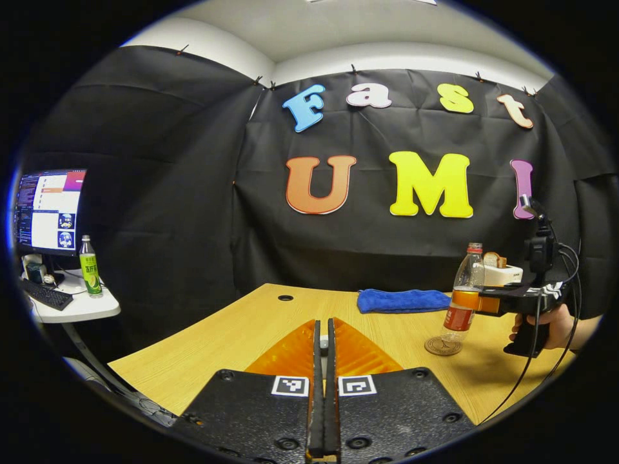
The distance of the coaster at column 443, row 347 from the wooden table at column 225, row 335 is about 47cm.
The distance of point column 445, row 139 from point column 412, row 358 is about 92cm.
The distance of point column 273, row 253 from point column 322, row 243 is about 23cm.
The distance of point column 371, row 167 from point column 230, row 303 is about 94cm.
